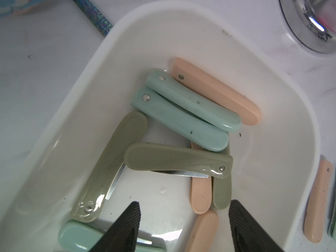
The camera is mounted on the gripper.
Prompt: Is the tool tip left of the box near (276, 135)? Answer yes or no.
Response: yes

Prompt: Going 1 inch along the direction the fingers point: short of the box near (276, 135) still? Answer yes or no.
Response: yes

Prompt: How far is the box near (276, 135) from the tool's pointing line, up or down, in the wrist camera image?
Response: up 0.8 inches

